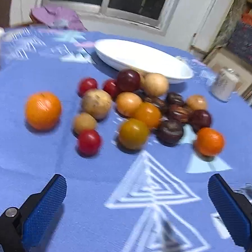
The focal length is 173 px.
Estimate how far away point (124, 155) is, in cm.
20.4
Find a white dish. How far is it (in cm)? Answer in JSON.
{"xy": [142, 58], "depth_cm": 48.4}
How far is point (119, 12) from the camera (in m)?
1.267
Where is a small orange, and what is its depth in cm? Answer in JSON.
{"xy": [209, 141], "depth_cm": 23.0}
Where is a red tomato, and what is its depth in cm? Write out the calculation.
Location: (89, 141)
Edge pixels: (89, 129), (89, 156)
Size in the image = 156 - 129 = 27 px
Actual size ~ 2.9 cm
Depth = focal length * actual size / size in the image = 173 * 2.9 / 27 = 18.6 cm
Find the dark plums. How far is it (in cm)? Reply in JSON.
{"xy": [169, 132], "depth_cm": 23.5}
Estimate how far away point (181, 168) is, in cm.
21.5
